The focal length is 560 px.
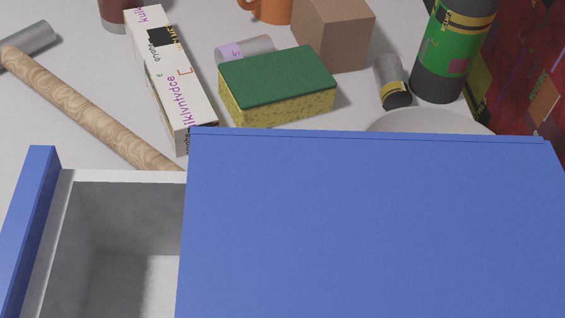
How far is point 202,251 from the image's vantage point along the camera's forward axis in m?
0.238

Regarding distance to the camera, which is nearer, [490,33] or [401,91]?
[401,91]

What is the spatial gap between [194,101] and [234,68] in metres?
0.062

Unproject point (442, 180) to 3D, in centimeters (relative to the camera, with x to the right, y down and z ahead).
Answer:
(7.9, 1.1, 27.5)

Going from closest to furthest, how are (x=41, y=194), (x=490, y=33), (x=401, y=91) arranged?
1. (x=41, y=194)
2. (x=401, y=91)
3. (x=490, y=33)

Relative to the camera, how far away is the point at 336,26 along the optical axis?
583 mm

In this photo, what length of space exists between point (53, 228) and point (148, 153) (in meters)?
0.242

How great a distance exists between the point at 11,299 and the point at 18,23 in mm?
512

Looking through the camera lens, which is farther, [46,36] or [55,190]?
[46,36]

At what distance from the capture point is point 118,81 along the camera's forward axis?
59.9 centimetres

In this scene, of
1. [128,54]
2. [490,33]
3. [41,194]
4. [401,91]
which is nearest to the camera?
[41,194]

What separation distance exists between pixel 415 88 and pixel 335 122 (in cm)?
10.8

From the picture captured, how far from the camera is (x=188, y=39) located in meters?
0.656

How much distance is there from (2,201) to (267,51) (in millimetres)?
305

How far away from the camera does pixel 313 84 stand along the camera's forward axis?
56.2cm

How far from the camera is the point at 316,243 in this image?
0.246 m

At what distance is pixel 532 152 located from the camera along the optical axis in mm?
293

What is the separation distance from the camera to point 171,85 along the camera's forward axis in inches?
21.49

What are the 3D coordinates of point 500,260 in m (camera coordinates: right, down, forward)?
(0.097, 0.045, 0.248)

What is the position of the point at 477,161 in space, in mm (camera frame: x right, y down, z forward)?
(100, 1, 286)

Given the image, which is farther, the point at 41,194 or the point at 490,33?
the point at 490,33

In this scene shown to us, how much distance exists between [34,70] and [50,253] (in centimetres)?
36.3

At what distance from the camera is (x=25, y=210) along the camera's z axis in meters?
0.252
